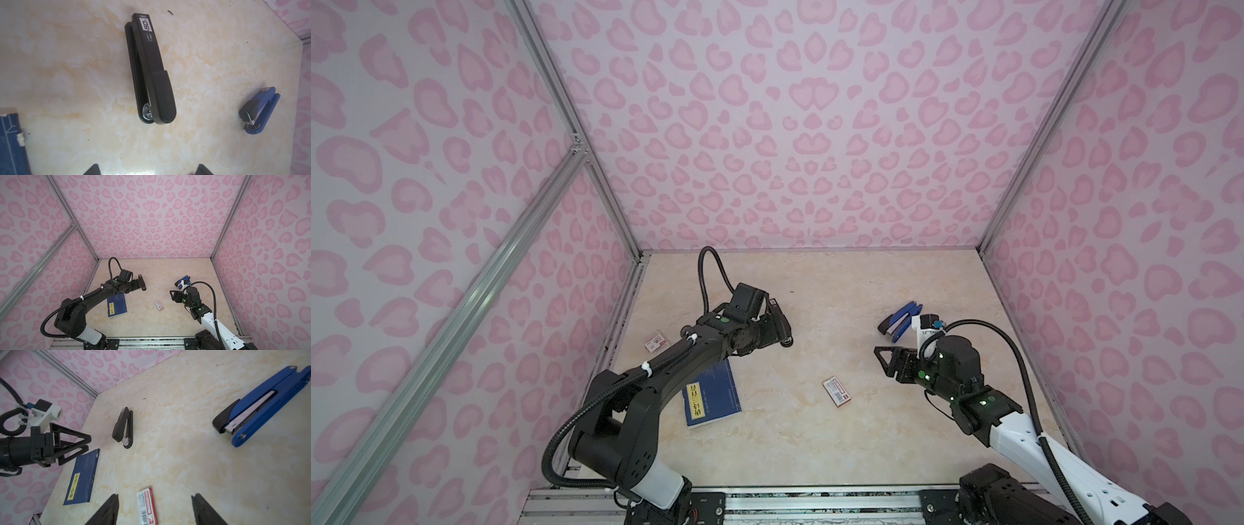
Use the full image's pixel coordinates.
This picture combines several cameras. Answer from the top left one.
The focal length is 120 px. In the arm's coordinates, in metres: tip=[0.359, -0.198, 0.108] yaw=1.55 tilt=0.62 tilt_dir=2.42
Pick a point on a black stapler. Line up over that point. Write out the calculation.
Black stapler: pixel (150, 72)
Going straight down, the gripper lands at: (119, 137)
Offset right in the image ~ 0.029 m
Offset up in the image ~ 0.088 m
Image right, in the arm's axes = (cos(yaw), sin(yaw)) = (cos(1.55), sin(1.55)) = (0.021, 1.000)
Image up, in the arm's axes = (-sin(yaw), cos(yaw)) = (-1.000, 0.021)
Move = offset right * image right + offset up * image up = 0.029 * (0.021, 1.000) + 0.088 * (-1.000, 0.021) = (-0.087, 0.031) m
New position = tip + move = (0.359, -0.198) + (-0.087, 0.031) = (0.272, -0.167) m
Length of the move = sqrt((-0.087)**2 + 0.031**2) = 0.092 m
Already lined up (within 0.02 m)? 0.092 >= 0.02, so no
